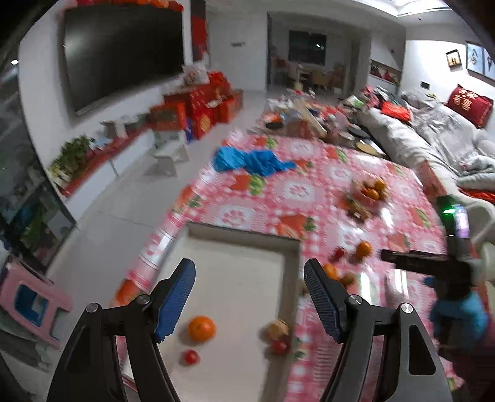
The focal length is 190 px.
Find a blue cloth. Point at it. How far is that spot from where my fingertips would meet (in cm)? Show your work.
Where the fingertips would meet: pixel (249, 261), depth ≈ 13.1 cm
Blue cloth: pixel (250, 161), depth ≈ 52.3 cm
Ahead = object depth - fingertip depth = 52.3 - 13.1 = 39.2 cm
Right of the fingertips ≈ 0.3 cm
Down from the fingertips ≈ -17.6 cm
Total distance = √(ahead² + right² + down²) = √(39.2² + 0.3² + (-17.6)²) = 43.0 cm
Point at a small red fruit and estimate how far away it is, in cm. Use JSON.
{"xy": [190, 356], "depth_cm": 18.8}
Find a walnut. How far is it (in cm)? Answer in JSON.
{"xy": [278, 330], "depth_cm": 21.5}
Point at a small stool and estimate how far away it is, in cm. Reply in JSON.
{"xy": [169, 155], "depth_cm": 133.1}
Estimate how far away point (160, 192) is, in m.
1.31
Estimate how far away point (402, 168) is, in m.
0.57
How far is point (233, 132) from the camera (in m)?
0.64
